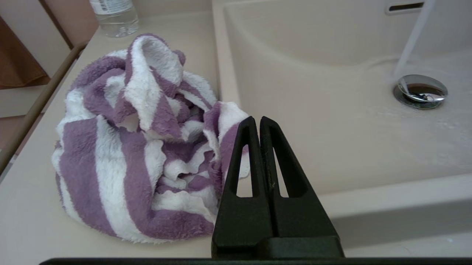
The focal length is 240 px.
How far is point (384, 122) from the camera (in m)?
0.32
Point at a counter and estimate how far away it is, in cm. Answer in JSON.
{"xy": [30, 221], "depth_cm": 19.7}
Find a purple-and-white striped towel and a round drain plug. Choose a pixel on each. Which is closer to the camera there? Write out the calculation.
Purple-and-white striped towel: at (140, 140), depth: about 20.3 cm
Round drain plug: at (420, 90), depth: about 34.3 cm
Comparison: 20.3 < 34.3
Closer: purple-and-white striped towel
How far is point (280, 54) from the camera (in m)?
0.40
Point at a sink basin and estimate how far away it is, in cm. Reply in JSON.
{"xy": [332, 121], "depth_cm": 32.2}
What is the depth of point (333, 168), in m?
0.27
